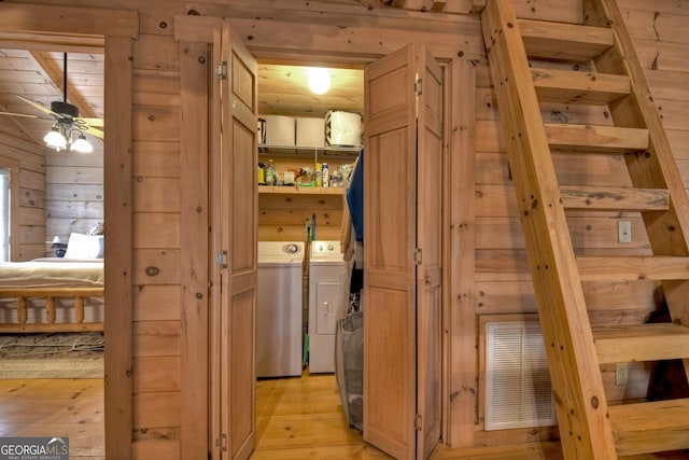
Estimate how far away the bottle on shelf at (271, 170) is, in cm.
273.4
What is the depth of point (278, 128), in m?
2.738
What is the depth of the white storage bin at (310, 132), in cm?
279.7
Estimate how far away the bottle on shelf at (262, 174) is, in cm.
274.2
